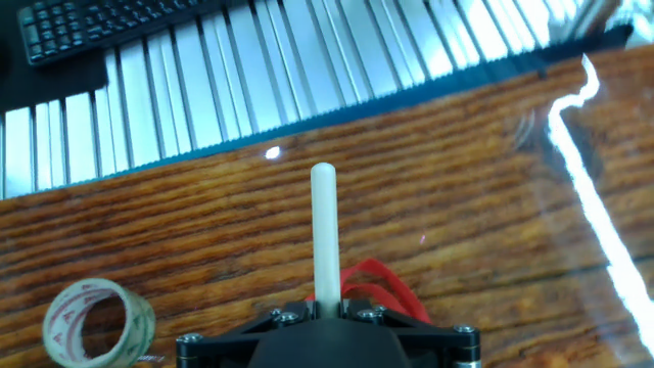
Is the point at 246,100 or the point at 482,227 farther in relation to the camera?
the point at 246,100

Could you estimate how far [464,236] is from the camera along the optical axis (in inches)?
21.26

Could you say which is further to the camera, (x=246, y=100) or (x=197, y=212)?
(x=246, y=100)

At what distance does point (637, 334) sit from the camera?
0.49m

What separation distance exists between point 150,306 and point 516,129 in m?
0.49

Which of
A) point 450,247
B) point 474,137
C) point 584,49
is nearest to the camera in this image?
point 450,247

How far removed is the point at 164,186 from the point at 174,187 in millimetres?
13

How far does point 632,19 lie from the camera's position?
0.65m

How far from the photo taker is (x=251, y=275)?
52.8cm

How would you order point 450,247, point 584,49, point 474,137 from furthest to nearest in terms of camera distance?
point 584,49 → point 474,137 → point 450,247

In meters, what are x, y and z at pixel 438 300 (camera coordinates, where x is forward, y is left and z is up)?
(0.513, -0.120, -0.121)

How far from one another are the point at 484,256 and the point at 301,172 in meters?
0.24

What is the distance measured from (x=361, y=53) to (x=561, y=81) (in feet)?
0.89

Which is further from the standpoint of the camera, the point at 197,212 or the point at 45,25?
the point at 45,25

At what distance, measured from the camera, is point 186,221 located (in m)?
0.56

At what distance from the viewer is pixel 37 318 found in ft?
1.69

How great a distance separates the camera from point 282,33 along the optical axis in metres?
0.66

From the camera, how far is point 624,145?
57.8 cm

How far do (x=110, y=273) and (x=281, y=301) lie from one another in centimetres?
20.1

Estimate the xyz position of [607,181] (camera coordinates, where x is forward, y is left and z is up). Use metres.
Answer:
(0.561, -0.335, 0.011)

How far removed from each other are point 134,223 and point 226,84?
219mm

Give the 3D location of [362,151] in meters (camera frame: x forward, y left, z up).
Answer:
(0.586, -0.040, 0.049)

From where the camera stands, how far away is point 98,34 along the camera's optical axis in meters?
0.64
